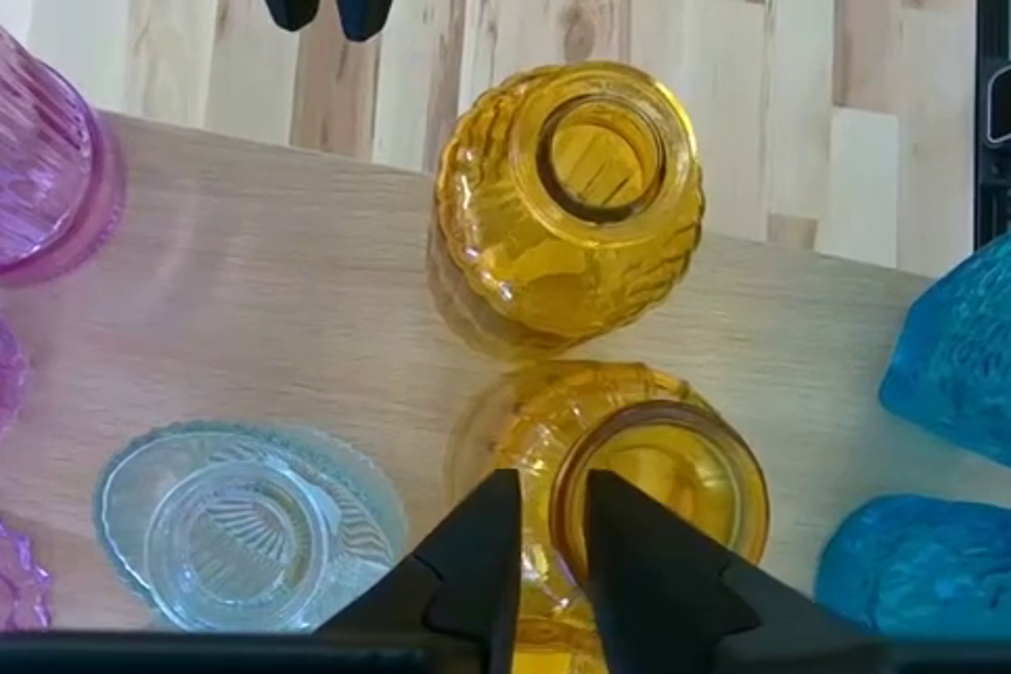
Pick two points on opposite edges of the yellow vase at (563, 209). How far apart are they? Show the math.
Real span ≈ 5.1 cm
Edge pixels: (438, 209), (702, 209)
Apparent span = 702 − 438 = 264 px
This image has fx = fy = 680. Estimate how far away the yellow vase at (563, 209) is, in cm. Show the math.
Depth = focal length × real span / apparent span = 680 × 5.1 / 264 = 13.1 cm
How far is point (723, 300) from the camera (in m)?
0.23
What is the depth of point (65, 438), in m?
0.20
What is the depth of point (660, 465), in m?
0.12
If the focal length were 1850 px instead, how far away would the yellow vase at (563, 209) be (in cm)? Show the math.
Depth = focal length × real span / apparent span = 1850 × 5.1 / 264 = 35.7 cm
